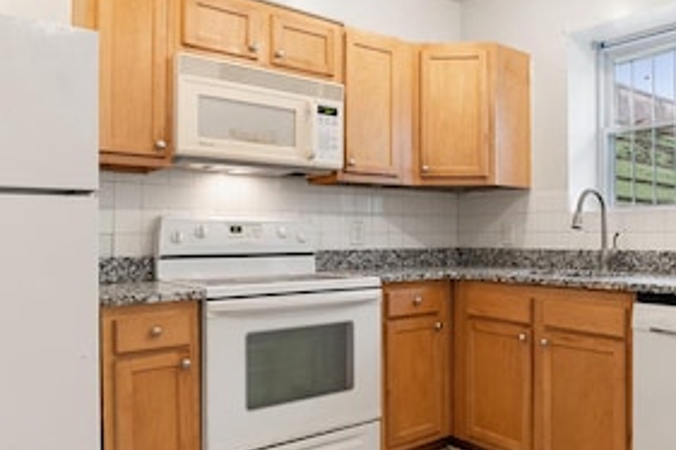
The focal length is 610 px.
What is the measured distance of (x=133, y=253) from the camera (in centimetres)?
285

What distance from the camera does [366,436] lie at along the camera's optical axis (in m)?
2.69

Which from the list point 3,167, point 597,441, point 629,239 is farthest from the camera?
point 629,239

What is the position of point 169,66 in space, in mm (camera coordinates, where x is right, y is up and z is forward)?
(-631, 631, 2634)

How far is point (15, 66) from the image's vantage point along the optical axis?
189cm

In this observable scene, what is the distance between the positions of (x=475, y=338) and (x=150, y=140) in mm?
1677

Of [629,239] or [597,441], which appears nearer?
[597,441]

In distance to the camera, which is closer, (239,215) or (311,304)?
(311,304)

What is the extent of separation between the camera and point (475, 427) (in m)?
2.88

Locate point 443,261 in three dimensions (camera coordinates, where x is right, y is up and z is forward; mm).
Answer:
(694, -230, 3750)

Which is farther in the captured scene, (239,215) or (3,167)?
(239,215)

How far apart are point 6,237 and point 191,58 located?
1075 mm

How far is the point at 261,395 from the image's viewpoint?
8.05 feet

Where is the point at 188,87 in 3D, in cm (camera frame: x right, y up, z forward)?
(-55, 54, 261)

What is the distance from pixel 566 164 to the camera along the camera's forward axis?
3.14 meters

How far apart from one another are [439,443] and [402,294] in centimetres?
86

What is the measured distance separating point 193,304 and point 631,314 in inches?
64.2

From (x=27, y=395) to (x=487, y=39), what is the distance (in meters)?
3.00

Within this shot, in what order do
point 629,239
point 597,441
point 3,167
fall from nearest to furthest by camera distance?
point 3,167, point 597,441, point 629,239

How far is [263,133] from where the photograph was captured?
278 cm

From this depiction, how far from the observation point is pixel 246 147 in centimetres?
273

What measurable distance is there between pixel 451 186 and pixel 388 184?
0.37 meters

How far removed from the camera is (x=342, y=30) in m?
3.08
